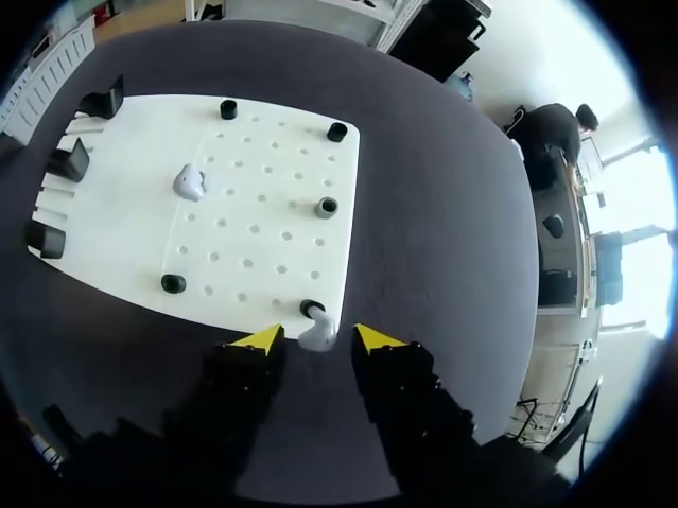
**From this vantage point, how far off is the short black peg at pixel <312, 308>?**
Around 4.9 inches.

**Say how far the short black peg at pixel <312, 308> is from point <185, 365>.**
Around 3.5 inches.

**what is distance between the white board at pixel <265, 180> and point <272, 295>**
Around 2.8 inches.

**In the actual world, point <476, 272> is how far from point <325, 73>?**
Around 9.7 inches.

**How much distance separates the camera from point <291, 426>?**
Around 4.7 inches.

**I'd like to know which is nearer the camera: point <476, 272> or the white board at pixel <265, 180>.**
The white board at pixel <265, 180>.

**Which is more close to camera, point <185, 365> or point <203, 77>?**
Point <185, 365>.

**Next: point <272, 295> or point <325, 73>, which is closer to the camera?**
Point <272, 295>.

